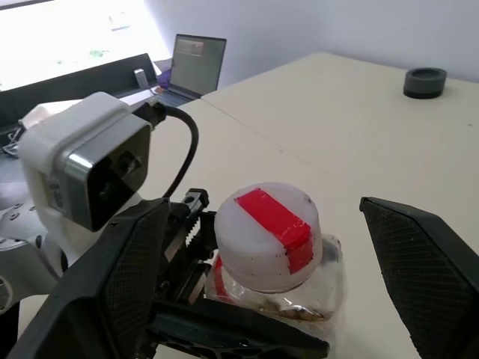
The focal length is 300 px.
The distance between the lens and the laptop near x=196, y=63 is 94.9 centimetres.
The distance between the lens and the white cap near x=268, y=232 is 9.3 centimetres.
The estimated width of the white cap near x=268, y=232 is 3.4 centimetres.
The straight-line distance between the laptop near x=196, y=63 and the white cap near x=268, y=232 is 95.4 centimetres.
